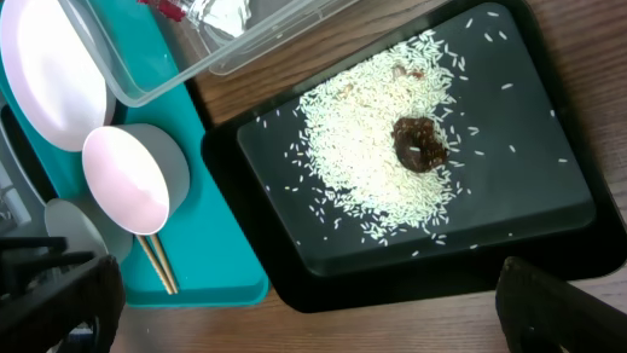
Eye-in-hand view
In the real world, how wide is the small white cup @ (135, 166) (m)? roughly 0.115 metres
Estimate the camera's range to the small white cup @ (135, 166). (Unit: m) Somewhere near 0.416 metres.
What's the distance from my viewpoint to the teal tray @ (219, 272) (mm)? Maybe 452 millimetres.
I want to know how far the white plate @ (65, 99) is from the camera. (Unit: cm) 46.1 centimetres or so.
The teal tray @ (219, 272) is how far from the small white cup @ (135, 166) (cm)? Somewhere around 15.4 centimetres.
